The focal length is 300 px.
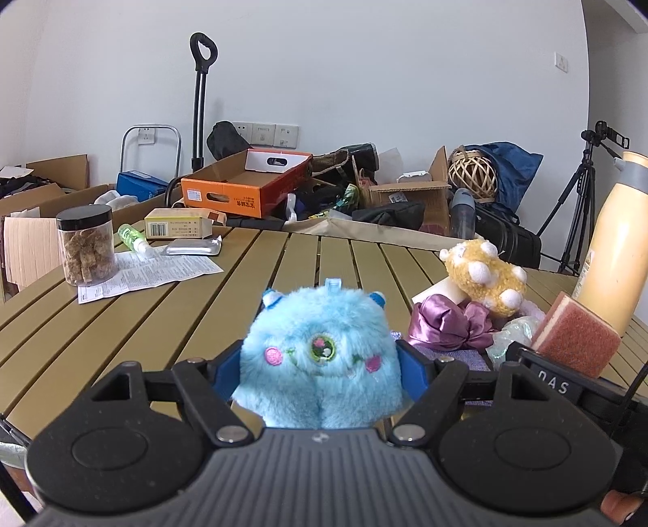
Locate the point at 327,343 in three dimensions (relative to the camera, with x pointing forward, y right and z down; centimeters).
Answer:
(12.0, 0.2, 3.0)

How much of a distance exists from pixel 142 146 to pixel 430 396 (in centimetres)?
136.2

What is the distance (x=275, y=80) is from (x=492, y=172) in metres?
0.863

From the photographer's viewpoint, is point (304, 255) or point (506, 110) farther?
point (506, 110)

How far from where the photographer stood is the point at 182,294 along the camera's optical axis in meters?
0.338

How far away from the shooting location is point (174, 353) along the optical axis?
241 millimetres

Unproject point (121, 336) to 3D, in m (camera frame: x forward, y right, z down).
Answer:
(0.245, -0.199, 0.065)

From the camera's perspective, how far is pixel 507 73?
2.956ft

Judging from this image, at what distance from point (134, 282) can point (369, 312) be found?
1.117 ft

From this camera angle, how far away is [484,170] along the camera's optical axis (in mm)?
920

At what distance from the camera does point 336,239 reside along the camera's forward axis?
1.966ft

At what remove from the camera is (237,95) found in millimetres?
979

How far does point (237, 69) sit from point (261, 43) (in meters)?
0.136

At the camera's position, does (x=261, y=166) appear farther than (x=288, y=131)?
No

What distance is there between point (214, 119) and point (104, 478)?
121.6 centimetres

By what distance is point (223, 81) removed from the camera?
954mm

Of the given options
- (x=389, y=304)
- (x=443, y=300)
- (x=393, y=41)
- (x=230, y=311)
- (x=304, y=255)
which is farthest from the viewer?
(x=393, y=41)

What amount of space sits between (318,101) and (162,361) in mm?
1045

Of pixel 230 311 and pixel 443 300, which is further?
pixel 230 311

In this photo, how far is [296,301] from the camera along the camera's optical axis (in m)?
0.129

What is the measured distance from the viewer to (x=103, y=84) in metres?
0.893

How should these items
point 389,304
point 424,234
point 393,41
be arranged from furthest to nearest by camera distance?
point 393,41 → point 424,234 → point 389,304

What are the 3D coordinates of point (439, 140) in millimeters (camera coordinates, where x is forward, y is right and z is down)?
(1028, 447, -501)
